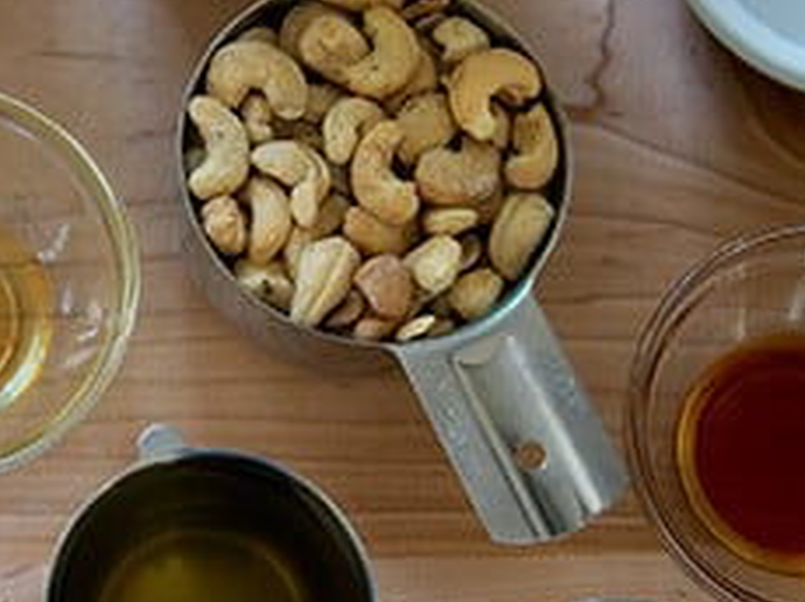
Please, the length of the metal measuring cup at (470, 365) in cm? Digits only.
11.7

